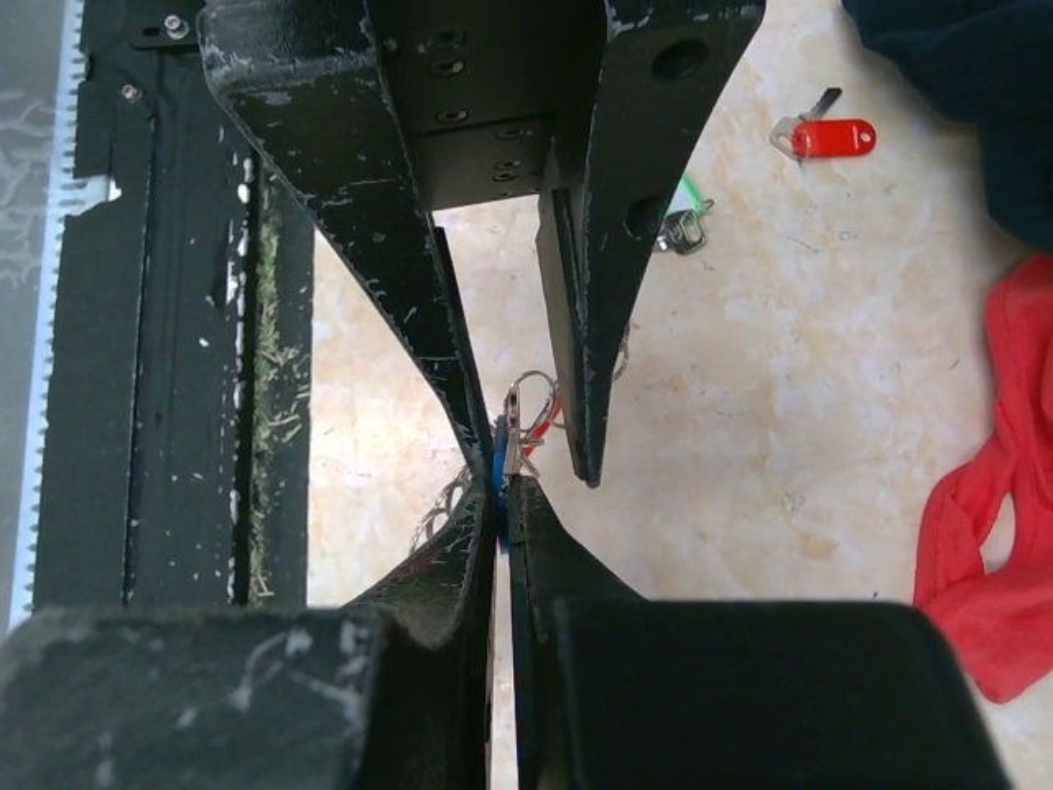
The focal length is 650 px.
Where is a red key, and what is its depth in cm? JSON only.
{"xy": [846, 135], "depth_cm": 36.7}
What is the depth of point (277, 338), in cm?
39.1
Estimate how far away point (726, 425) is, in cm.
35.2
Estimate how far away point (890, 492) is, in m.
0.341
